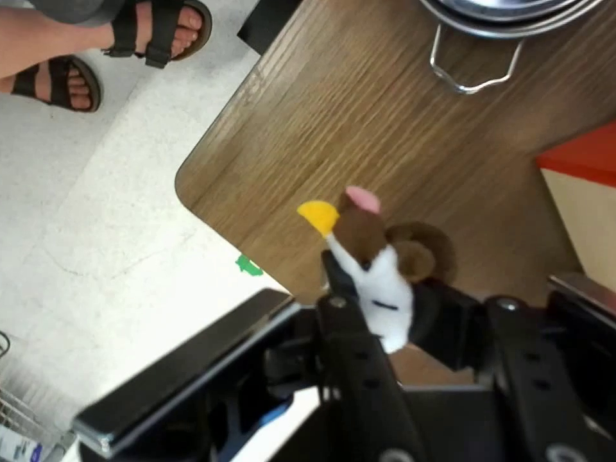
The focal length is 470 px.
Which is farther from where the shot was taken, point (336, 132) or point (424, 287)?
point (336, 132)

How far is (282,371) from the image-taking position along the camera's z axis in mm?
118

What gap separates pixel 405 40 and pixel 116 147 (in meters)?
0.91

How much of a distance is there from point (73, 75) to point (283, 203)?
2.860 feet

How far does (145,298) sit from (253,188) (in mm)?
938

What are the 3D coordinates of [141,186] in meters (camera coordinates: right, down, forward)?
(-0.369, -0.099, 1.031)

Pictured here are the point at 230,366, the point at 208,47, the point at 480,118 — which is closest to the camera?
the point at 230,366

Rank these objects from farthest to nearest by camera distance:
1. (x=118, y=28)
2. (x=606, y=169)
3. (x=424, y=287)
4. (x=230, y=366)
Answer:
1. (x=118, y=28)
2. (x=606, y=169)
3. (x=424, y=287)
4. (x=230, y=366)

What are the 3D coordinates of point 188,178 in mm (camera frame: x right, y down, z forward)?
(-69, -31, 270)

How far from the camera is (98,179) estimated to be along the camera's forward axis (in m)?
1.04

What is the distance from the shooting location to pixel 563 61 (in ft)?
0.76

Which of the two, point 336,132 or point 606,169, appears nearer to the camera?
point 606,169

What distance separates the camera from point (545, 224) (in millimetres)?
257

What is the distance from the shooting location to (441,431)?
0.09 metres

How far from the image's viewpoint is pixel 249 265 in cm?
105.5

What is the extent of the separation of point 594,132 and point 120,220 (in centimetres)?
100.4

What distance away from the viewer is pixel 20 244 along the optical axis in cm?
111.6

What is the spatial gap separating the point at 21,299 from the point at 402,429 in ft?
4.34

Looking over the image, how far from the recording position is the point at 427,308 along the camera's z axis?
0.15 meters

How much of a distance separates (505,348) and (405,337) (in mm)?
55

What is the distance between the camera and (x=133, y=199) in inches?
41.06

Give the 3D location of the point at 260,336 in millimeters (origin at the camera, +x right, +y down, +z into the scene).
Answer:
(-11, 25, 112)
